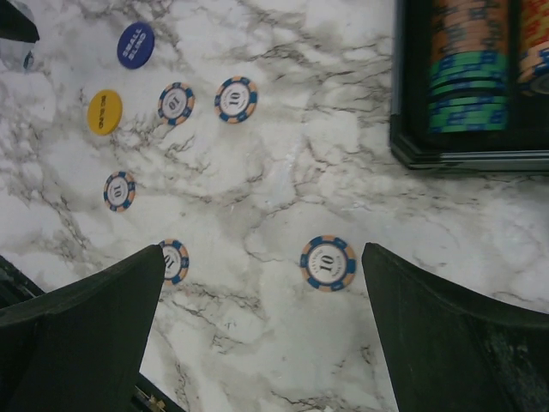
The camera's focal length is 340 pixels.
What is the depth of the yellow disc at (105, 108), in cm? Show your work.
Actual span ≈ 4.7 cm
Opposite edges: (101, 135), (108, 90)
Span in the image = √((108 − 101)² + (135 − 90)²) = 46 px
Distance = focal length × actual span / span in the image = 340 × 4.7 / 46 = 34.7 cm
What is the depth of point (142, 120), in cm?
32.6
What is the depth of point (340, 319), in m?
0.235
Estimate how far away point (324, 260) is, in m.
0.242
